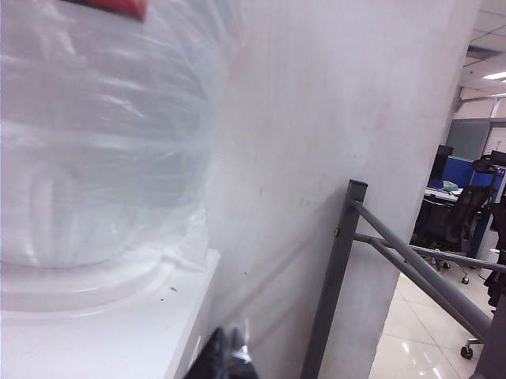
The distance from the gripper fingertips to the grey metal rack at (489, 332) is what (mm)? Around 134 mm
